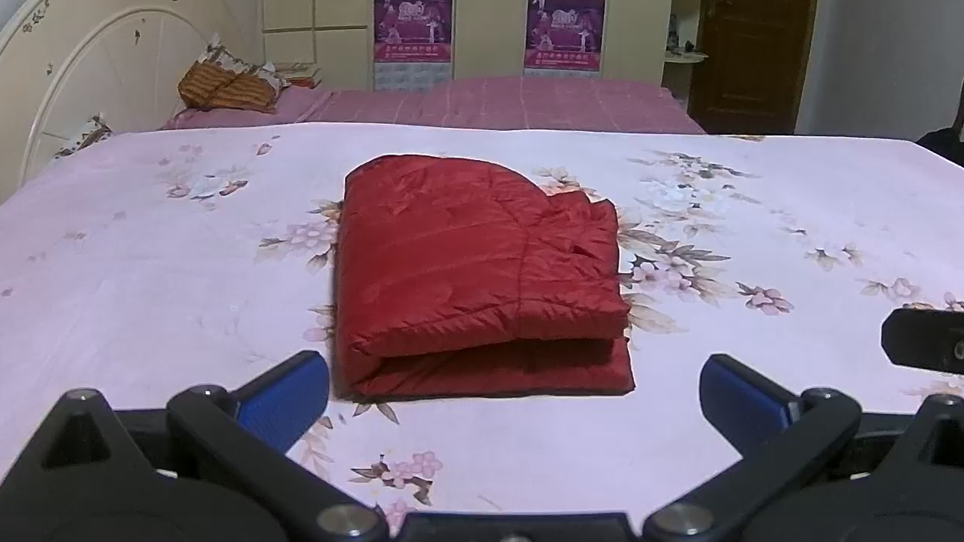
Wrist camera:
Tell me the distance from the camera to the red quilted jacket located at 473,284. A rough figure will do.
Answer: 377mm.
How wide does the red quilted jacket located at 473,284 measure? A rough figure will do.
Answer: 211mm.
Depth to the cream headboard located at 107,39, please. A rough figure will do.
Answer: 1212mm.
